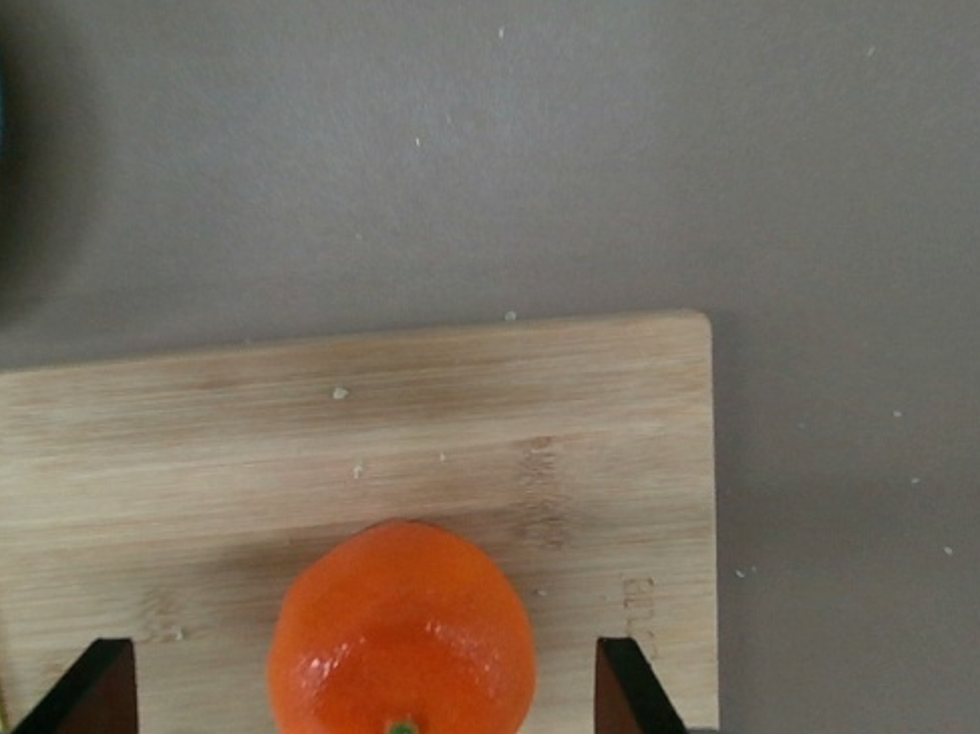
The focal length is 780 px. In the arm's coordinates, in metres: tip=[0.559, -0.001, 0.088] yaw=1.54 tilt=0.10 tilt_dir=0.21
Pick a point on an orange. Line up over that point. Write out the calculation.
Orange: pixel (403, 648)
Where the gripper would land: (373, 568)
Error right in the image ~ 0.007 m
Error up in the image ~ -0.014 m
Image right, in the arm's axes = (cos(yaw), sin(yaw)) = (cos(1.54), sin(1.54)) = (0.031, 1.000)
Image up, in the arm's axes = (-sin(yaw), cos(yaw)) = (-1.000, 0.031)
Move = error right * image right + error up * image up = 0.007 * (0.031, 1.000) + (-0.014) * (-1.000, 0.031) = (0.014, 0.007) m
New position = tip + move = (0.559, -0.001) + (0.014, 0.007) = (0.573, 0.006) m
Length of the move = sqrt(0.014**2 + 0.007**2) = 0.016 m
Lined up before the move (within 0.02 m)? 0.016 < 0.02, so yes
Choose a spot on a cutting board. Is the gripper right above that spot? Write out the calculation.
Cutting board: pixel (153, 497)
Where the gripper would land: (373, 568)
Error right in the image ~ -0.068 m
Error up in the image ~ 0.008 m
Image right, in the arm's axes = (cos(yaw), sin(yaw)) = (cos(1.54), sin(1.54)) = (0.031, 1.000)
Image up, in the arm's axes = (-sin(yaw), cos(yaw)) = (-1.000, 0.031)
Move = error right * image right + error up * image up = -0.068 * (0.031, 1.000) + 0.008 * (-1.000, 0.031) = (-0.010, -0.068) m
New position = tip + move = (0.559, -0.001) + (-0.010, -0.068) = (0.549, -0.069) m
Length of the move = sqrt((-0.010)**2 + (-0.068)**2) = 0.069 m
Lined up (within 0.02 m)? 0.069 >= 0.02, so no
